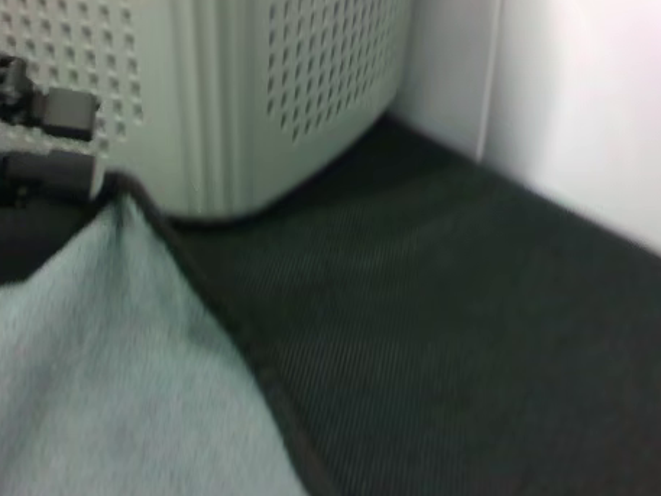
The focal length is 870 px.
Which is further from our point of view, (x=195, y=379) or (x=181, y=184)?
(x=181, y=184)

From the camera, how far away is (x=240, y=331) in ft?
1.134

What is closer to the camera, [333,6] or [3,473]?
[3,473]

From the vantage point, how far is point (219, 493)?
270 millimetres

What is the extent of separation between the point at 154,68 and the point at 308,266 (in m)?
0.106

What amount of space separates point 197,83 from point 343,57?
9.8 centimetres

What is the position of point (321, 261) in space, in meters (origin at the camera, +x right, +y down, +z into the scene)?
(-0.004, 0.006, 0.395)

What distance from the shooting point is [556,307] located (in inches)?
14.79

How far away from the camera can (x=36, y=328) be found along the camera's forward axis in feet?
1.055

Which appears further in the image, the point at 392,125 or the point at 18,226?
the point at 392,125

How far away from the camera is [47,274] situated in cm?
34.8

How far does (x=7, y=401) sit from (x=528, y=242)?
9.69 inches

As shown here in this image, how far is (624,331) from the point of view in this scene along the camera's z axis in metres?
0.363

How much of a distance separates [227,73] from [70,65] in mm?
70

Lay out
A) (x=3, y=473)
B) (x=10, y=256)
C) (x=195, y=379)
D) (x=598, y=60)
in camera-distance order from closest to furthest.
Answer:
(x=3, y=473)
(x=195, y=379)
(x=10, y=256)
(x=598, y=60)

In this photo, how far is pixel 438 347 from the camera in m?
0.346

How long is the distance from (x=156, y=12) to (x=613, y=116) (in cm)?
25.6

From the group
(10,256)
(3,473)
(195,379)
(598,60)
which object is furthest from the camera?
(598,60)

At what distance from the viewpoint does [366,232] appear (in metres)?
0.420

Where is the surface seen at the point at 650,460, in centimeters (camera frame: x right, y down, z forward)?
(10.9, 7.3, 29.9)

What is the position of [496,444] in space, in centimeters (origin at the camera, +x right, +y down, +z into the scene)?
(5.7, 6.8, 30.1)

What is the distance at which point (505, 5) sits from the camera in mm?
506

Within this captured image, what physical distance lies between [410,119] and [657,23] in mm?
184
